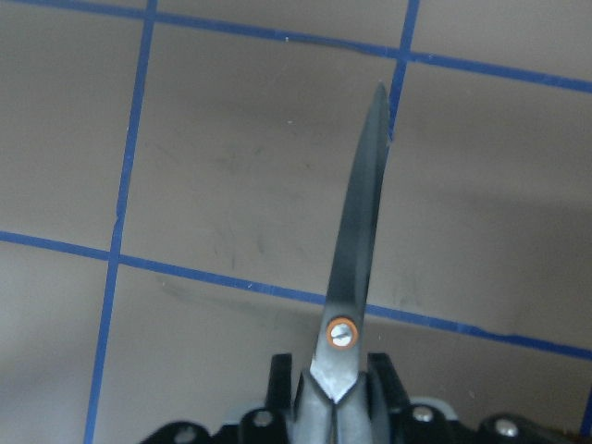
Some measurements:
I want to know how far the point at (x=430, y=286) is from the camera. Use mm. 402
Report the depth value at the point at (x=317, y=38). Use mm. 393
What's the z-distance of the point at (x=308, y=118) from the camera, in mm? 400
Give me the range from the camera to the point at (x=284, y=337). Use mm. 418
